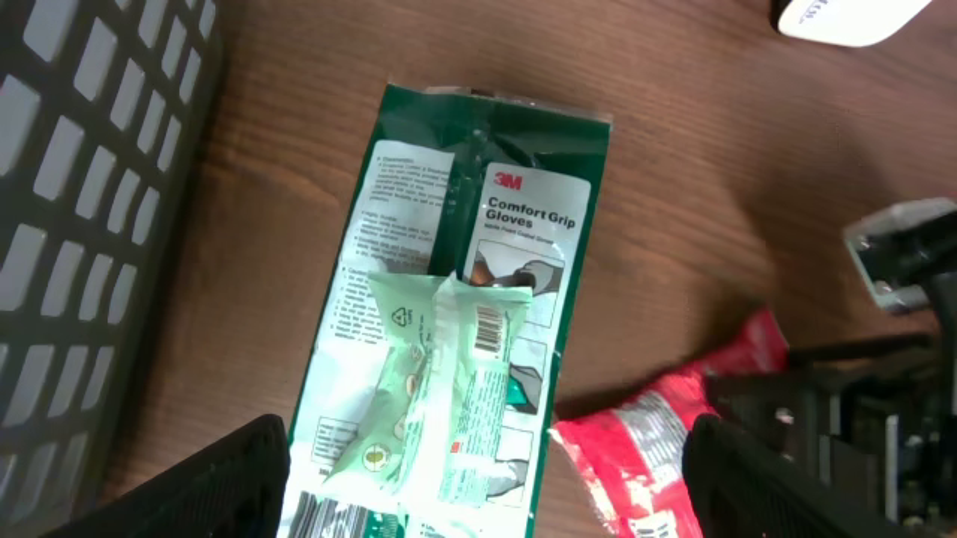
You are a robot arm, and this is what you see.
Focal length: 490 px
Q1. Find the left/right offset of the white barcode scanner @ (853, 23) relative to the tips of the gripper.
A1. 25.8 centimetres right

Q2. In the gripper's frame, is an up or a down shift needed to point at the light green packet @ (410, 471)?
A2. down

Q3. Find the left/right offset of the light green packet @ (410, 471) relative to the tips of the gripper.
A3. 3.1 centimetres left

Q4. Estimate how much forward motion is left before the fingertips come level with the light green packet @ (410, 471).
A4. 8.3 centimetres

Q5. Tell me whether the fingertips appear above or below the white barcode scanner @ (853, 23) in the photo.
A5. below

